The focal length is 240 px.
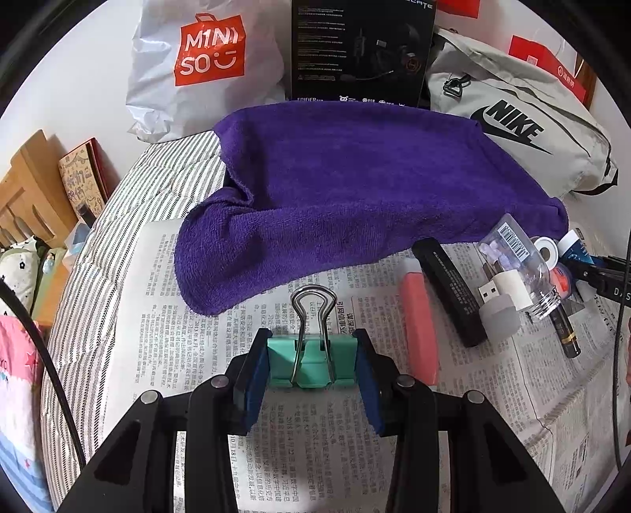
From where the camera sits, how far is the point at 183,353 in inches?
4.58

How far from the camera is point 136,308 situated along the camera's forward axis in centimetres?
12.9

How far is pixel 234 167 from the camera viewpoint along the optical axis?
15.4cm

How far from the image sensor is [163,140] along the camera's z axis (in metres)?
0.265

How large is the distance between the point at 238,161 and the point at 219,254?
8.9cm

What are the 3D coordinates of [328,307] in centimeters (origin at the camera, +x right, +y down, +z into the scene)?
(0.9, 1.8, 13.1)

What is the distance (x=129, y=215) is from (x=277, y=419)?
22.7 cm

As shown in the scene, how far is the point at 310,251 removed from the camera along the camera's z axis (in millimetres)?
138

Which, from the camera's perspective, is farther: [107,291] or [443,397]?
[107,291]

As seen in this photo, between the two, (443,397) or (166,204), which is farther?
(166,204)

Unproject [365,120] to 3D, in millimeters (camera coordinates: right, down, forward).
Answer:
(68, -195, 257)

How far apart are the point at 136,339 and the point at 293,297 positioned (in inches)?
4.09

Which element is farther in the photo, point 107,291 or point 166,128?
point 166,128

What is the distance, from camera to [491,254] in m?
0.150

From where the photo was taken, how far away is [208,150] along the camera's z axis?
0.245 metres

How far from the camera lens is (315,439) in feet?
0.311

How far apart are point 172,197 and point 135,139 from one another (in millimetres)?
401

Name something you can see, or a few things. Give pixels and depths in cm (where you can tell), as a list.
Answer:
- pill bottle (517, 260): 12.8 cm
- black bar (450, 291): 13.1 cm
- black box (362, 51)
- pink bar (420, 328): 11.4 cm
- green binder clip (311, 362): 10.5 cm
- white USB plug (501, 287): 11.8 cm
